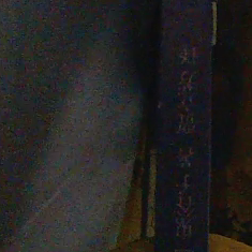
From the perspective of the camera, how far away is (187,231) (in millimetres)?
66

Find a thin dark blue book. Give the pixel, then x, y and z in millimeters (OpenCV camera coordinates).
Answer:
[185, 58], at (9, -11, 66)

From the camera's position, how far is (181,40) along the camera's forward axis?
0.066 m

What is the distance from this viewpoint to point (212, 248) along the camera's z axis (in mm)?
84

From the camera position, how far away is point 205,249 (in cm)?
6.6

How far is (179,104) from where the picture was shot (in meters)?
0.066
